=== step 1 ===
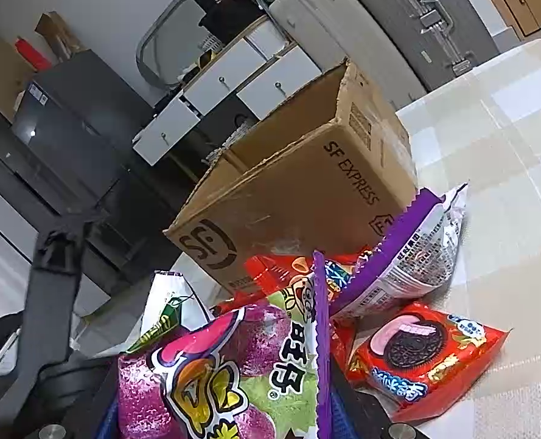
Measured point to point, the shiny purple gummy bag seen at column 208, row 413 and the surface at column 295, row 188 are twenty-four centimetres apart.
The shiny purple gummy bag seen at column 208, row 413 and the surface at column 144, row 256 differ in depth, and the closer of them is the shiny purple gummy bag seen at column 208, row 413.
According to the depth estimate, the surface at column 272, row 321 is ten centimetres from the camera.
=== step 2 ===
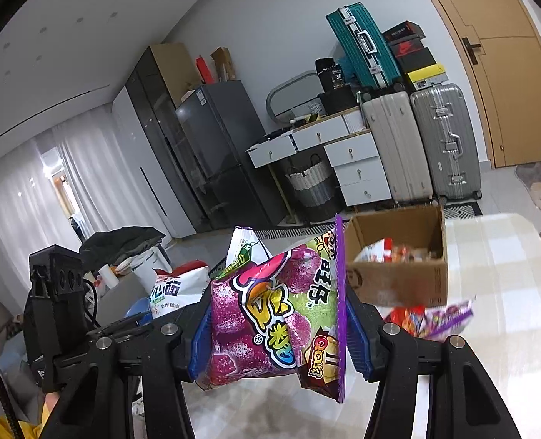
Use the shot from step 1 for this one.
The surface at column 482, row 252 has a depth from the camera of twenty-four centimetres.
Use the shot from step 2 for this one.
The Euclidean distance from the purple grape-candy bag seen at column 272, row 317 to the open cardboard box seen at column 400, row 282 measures thirty-eight centimetres.
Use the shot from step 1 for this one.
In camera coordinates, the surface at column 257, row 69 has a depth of one hundred seventy-nine centimetres.
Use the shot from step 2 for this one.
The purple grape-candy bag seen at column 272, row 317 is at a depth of ten centimetres.
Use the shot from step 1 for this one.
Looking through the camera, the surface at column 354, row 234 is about thirty-three centimetres away.
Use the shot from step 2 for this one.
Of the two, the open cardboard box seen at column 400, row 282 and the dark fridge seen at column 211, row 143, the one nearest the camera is the open cardboard box.
